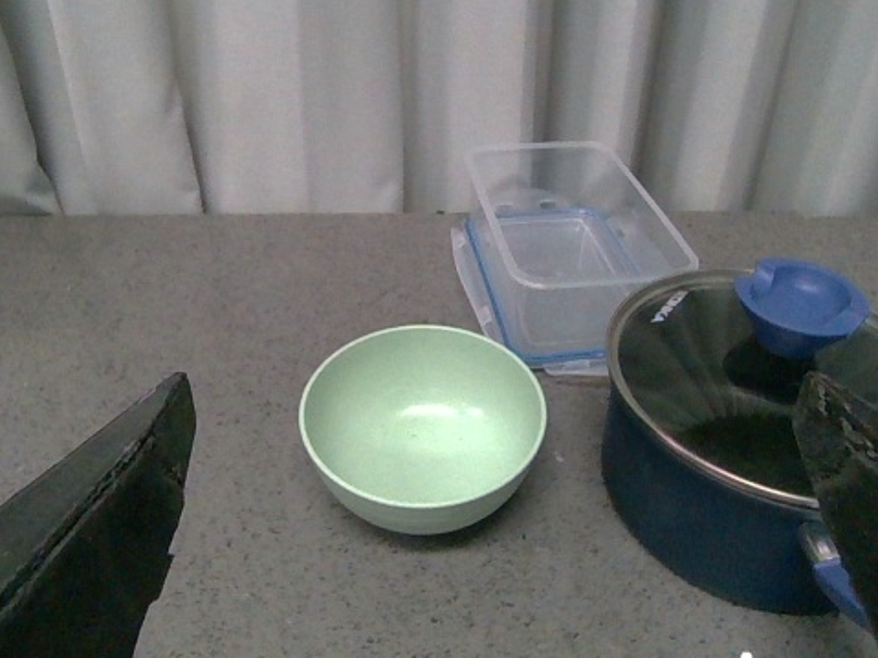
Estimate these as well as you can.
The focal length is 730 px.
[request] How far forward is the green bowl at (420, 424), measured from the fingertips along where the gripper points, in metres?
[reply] 0.251
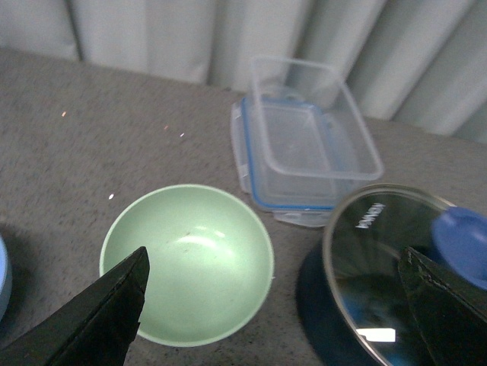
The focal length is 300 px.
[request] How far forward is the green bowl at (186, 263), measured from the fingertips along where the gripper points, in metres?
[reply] 0.134
